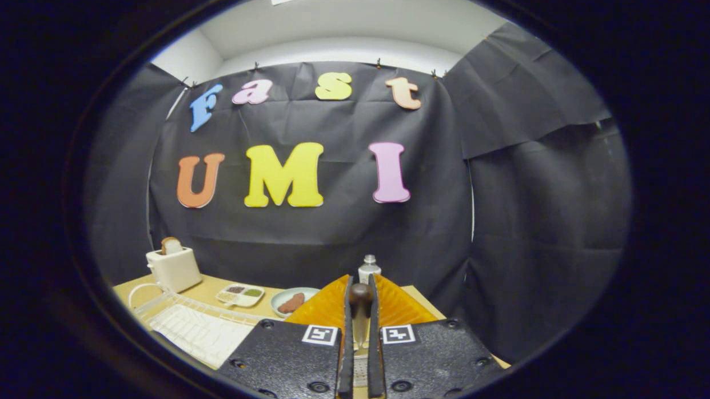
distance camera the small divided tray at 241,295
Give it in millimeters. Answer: about 457 mm
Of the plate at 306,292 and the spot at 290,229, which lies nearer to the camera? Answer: the plate at 306,292
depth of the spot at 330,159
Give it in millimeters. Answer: about 738 mm
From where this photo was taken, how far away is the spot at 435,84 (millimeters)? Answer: about 842 mm
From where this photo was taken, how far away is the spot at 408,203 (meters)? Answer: about 0.762 m
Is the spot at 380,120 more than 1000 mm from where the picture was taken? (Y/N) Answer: N
